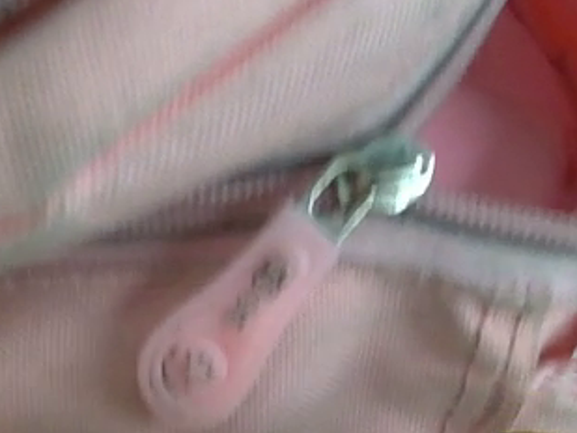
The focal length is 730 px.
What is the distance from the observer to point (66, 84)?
81mm

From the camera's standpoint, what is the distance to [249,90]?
90 mm

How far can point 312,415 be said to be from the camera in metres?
0.106

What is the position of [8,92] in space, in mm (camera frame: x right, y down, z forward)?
(-32, -14, 81)

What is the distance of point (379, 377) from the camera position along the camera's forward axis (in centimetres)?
10.8

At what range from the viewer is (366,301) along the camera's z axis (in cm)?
10.7

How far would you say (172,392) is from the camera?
0.095m

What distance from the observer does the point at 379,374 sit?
108 millimetres

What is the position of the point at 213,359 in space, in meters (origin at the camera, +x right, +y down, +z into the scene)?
(-0.010, 0.019, 0.095)

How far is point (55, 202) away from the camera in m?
0.086

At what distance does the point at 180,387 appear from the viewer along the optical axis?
0.312 feet

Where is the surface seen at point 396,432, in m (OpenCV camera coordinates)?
(0.016, 0.032, 0.108)
